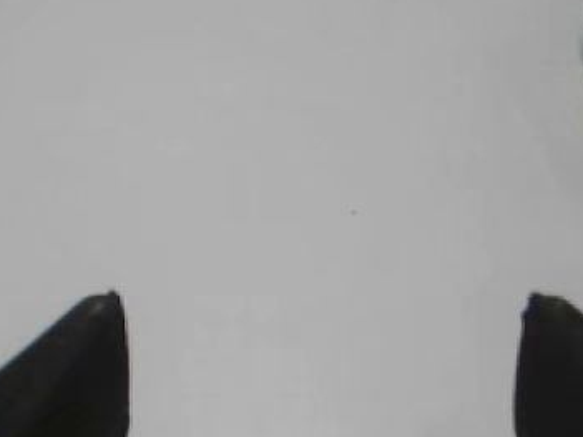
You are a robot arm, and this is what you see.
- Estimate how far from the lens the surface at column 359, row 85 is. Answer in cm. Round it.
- It's about 48 cm away.
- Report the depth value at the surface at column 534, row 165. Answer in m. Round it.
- 0.43 m.
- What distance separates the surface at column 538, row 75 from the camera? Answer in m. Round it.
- The camera is 0.47 m from the surface at column 538, row 75.
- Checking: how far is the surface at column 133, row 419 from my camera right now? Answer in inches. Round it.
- About 14 in from the camera.
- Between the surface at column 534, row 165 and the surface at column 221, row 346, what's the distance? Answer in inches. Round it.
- Approximately 8 in.
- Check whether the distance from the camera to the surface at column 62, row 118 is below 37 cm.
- Nope
